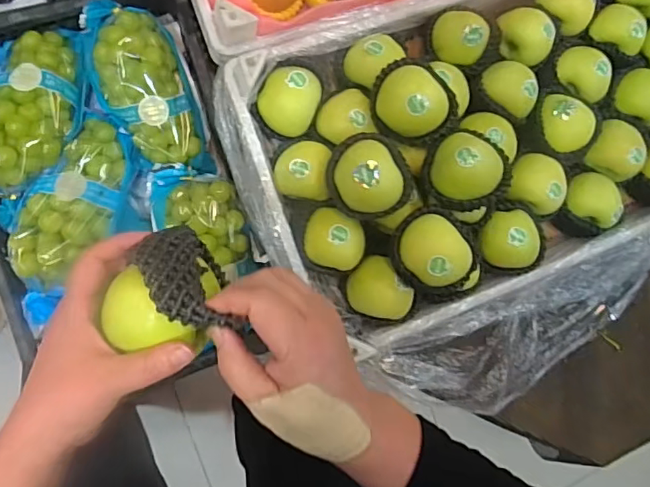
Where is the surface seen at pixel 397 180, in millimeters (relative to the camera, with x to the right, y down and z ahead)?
(80, -73, 589)

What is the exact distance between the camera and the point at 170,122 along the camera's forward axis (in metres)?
0.686

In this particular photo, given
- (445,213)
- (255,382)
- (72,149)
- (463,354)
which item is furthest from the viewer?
(463,354)

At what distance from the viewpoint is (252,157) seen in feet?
2.045

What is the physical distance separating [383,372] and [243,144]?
0.363 m

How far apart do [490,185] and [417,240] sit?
0.100 meters

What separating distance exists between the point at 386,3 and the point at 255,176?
0.281 metres

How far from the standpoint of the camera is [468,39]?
65.2 centimetres

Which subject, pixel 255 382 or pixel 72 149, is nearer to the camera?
pixel 255 382

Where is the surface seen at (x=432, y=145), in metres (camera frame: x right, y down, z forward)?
(0.127, -0.119, 0.623)

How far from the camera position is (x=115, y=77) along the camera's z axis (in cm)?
65.9

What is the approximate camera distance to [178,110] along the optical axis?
0.685 m

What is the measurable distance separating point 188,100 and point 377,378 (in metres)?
0.459

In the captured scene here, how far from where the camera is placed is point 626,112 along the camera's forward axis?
29.82 inches

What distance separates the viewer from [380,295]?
64.4 cm

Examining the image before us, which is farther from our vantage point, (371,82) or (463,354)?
(463,354)

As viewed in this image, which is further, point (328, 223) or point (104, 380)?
point (328, 223)

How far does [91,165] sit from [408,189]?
1.347 feet

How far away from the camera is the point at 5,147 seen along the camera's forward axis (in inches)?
24.66

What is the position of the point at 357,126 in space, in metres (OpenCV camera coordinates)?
(0.039, -0.143, 0.623)

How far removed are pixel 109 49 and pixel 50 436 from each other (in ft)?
1.628

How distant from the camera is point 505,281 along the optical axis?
2.300 feet

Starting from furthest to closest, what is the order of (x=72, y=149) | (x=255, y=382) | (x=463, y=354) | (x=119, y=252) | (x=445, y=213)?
(x=463, y=354) → (x=72, y=149) → (x=445, y=213) → (x=119, y=252) → (x=255, y=382)
